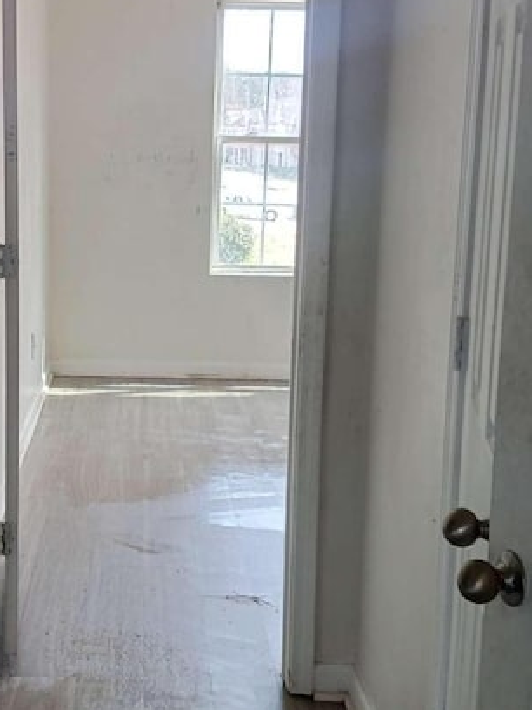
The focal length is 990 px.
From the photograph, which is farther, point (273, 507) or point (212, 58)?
point (212, 58)

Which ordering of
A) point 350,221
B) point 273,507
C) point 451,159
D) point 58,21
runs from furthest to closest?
point 58,21 → point 273,507 → point 350,221 → point 451,159

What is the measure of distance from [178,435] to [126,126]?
1.91 meters

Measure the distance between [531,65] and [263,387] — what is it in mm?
4772

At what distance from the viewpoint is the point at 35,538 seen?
3535mm

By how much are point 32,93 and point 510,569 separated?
13.7 feet

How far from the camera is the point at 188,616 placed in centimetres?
306

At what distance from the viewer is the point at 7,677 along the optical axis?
8.73ft

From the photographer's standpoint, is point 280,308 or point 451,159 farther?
point 280,308

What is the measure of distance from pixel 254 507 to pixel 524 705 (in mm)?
2857

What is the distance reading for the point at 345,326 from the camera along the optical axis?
255cm

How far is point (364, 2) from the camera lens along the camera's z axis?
7.79 ft

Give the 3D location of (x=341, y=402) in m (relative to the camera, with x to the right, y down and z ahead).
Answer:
(0.19, 0.12, 2.58)

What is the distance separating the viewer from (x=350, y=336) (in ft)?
8.38

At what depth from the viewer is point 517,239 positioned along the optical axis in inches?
44.5

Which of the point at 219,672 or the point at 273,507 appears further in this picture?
the point at 273,507

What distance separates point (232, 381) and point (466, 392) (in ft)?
13.5

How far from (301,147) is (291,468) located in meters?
0.82

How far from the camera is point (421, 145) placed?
2112 mm

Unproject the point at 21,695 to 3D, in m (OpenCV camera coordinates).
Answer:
(-0.64, 0.88, 2.59)

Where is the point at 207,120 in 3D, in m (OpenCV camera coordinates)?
(-0.34, -1.34, 5.65)

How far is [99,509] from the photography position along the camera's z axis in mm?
3854

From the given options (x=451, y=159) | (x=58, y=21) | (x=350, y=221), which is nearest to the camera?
(x=451, y=159)
